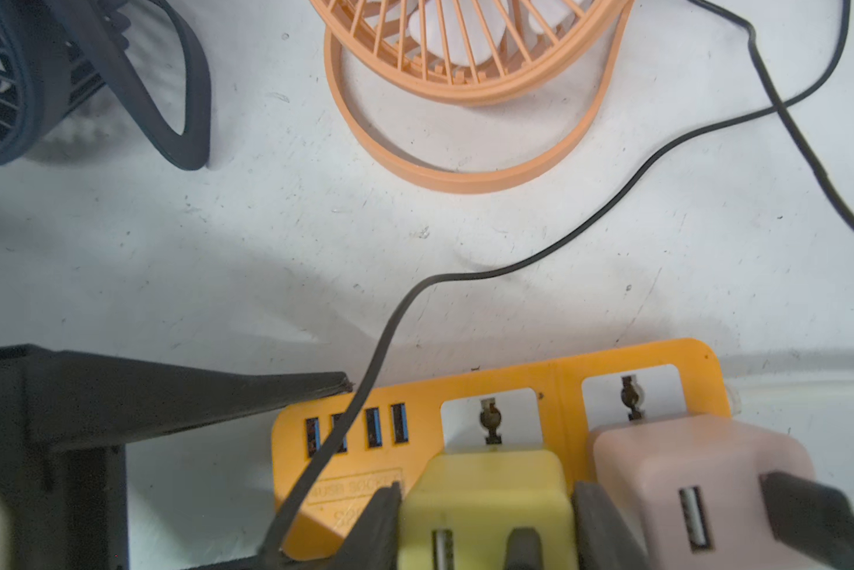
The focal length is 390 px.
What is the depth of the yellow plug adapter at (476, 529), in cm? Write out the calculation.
True span ~ 3.5 cm
Edges: (399, 529), (574, 529)
Span in the image = 574 - 399 = 175 px
Depth = focal length * true span / span in the image = 390 * 3.5 / 175 = 7.8 cm
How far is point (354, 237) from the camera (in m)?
0.180
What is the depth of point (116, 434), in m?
0.099
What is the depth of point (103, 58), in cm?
13.3
